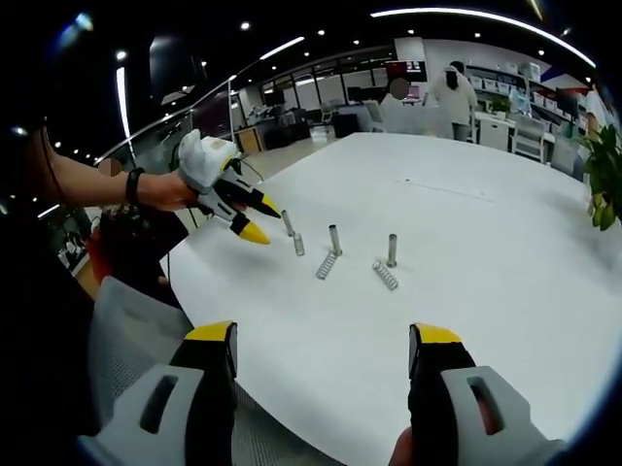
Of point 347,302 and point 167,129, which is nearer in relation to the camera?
point 347,302

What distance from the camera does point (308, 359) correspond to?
217 mm

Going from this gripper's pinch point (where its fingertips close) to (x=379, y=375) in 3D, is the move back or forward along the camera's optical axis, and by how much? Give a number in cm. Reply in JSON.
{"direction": "forward", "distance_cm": 5.9}

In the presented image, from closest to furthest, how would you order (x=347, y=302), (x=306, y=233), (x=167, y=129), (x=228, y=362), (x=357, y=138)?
(x=228, y=362) → (x=347, y=302) → (x=306, y=233) → (x=357, y=138) → (x=167, y=129)

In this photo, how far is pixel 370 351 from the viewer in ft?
0.687

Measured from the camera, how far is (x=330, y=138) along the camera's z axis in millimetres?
4546

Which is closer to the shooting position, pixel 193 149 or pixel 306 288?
pixel 193 149

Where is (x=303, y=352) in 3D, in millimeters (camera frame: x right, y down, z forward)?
(-19, 143, 226)

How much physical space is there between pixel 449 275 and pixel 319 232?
25.6 centimetres

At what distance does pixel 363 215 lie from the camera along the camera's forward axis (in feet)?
1.400

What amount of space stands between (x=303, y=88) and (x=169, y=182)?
6.096m

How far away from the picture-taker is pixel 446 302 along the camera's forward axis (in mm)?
230

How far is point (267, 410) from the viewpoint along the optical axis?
0.169m

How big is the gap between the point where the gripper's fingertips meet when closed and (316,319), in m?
0.145

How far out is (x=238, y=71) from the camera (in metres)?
3.986

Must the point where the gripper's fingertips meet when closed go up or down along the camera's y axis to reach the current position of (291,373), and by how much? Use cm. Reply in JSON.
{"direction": "down", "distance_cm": 10.1}

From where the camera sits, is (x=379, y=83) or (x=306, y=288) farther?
(x=379, y=83)

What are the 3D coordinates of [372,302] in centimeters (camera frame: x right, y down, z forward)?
(7.3, 8.9, 26.4)

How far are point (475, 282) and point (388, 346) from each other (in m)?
0.166

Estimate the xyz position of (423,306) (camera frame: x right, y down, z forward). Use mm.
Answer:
(139, 92, 238)

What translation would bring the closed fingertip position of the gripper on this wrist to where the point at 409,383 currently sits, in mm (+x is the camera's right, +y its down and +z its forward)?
(95, 98, 40)

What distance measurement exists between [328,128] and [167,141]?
4575mm

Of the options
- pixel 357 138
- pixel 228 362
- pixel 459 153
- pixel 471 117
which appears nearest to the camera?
pixel 228 362

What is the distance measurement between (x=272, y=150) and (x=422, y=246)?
16.579 feet

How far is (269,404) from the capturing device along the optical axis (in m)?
0.175

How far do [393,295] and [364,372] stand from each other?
114mm

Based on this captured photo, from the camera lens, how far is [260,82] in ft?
15.263
